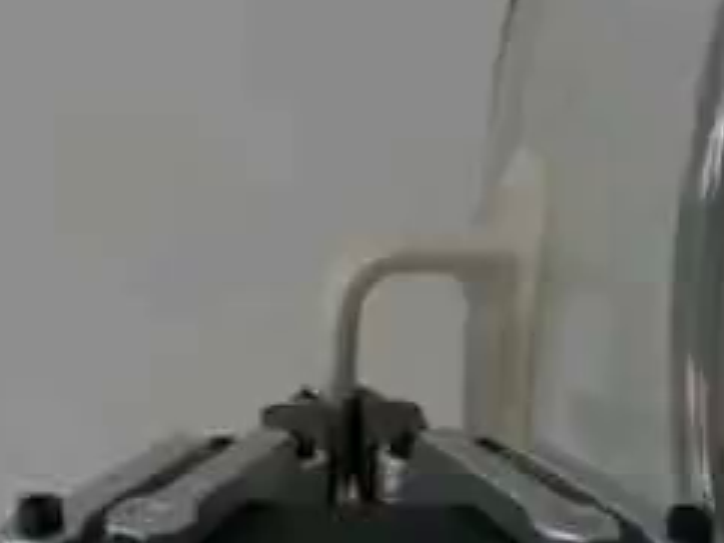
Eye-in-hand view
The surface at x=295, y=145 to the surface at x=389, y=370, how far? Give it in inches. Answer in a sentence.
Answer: The direct distance between the surface at x=295, y=145 and the surface at x=389, y=370 works out to 4.9 inches.
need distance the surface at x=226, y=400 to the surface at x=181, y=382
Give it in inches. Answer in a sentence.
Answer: Taking depth into account, the surface at x=226, y=400 and the surface at x=181, y=382 are 1.0 inches apart.
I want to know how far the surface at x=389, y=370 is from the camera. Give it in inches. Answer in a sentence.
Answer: The surface at x=389, y=370 is at a depth of 20.0 inches.
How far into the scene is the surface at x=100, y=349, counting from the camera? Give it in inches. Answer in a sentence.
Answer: From the lens, the surface at x=100, y=349 is about 19.5 inches away.
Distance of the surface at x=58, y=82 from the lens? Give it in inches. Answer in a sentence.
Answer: In this image, the depth of the surface at x=58, y=82 is roughly 18.0 inches.
